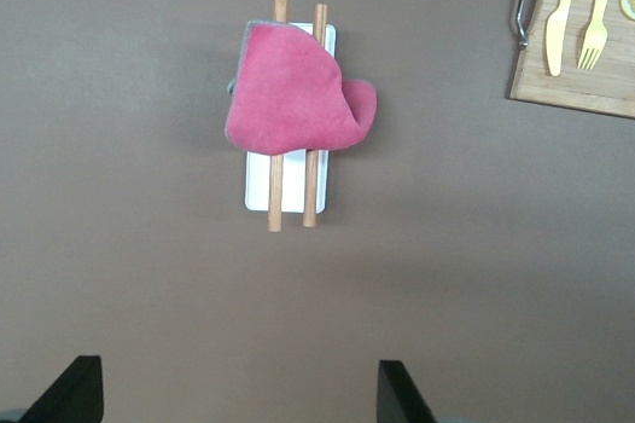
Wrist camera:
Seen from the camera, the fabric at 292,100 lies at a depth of 47.6 cm.
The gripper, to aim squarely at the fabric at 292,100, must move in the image up.
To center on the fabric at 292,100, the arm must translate right.
